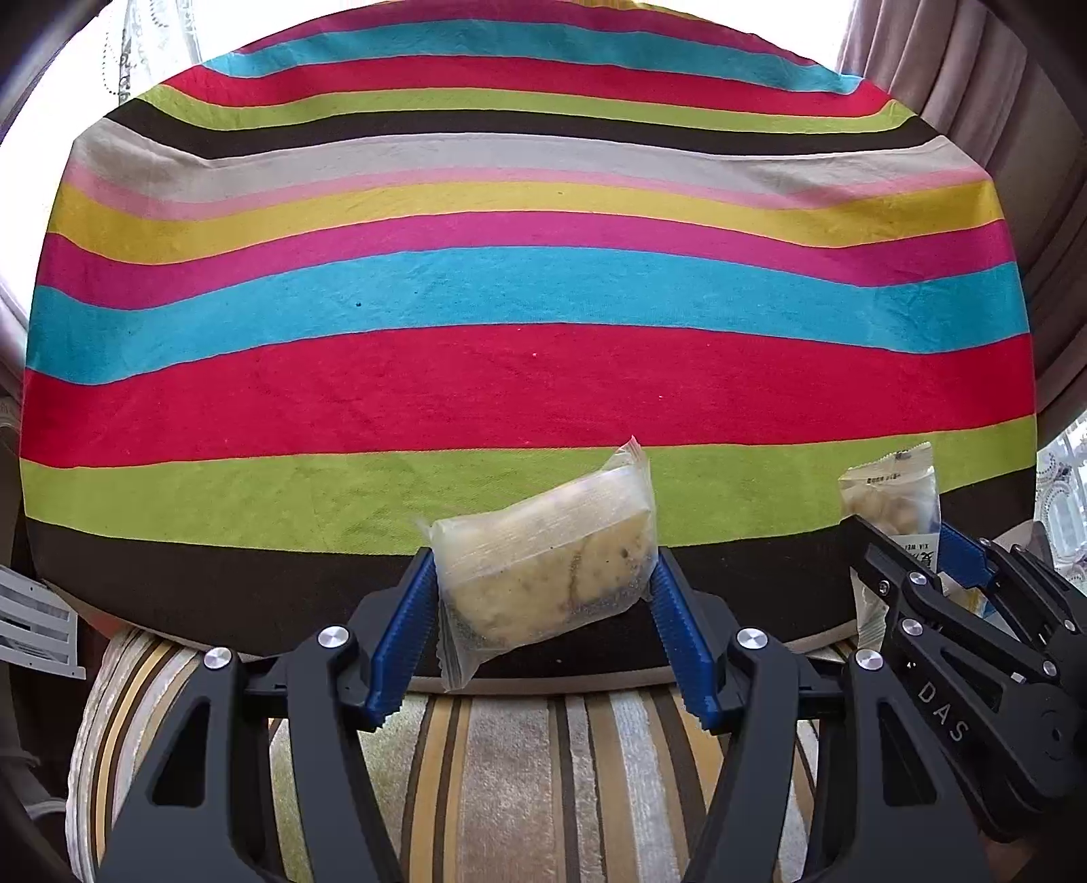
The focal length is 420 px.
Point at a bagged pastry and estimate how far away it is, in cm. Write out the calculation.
Position in the image: (564, 559)
Endpoints: (516, 503), (570, 630)
Span in the image = √((570 − 516)² + (630 − 503)²) = 138 px
Actual span ≈ 3.9 cm
Depth = focal length × actual span ÷ span in the image = 420 × 3.9 ÷ 138 = 11.9 cm
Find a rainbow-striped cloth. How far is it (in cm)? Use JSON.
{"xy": [390, 265], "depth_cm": 21.5}
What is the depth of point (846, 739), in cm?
4.7
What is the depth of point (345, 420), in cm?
16.9
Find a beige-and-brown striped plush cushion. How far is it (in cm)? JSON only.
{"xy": [598, 786], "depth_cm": 9.4}
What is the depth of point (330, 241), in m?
0.23
